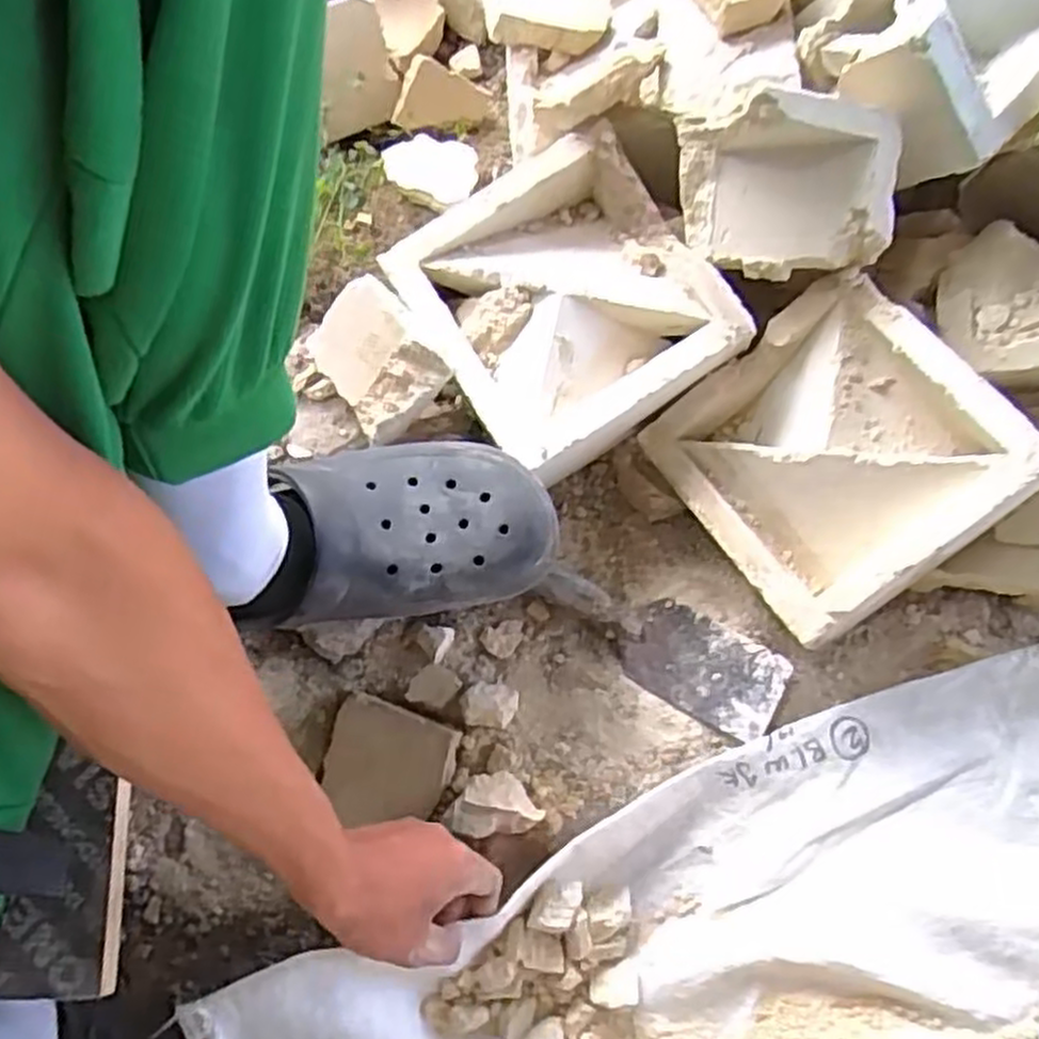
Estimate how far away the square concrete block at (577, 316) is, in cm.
60.2
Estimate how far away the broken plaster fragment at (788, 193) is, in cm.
54.6
